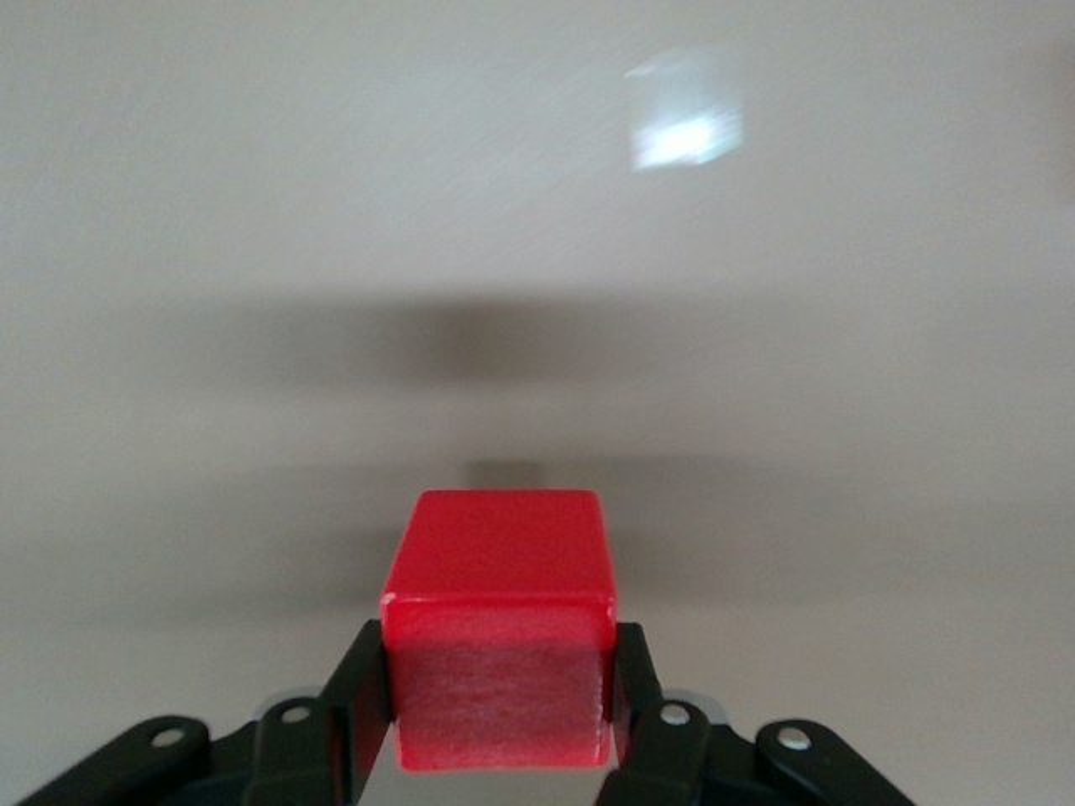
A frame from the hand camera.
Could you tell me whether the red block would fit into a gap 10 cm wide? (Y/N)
Y
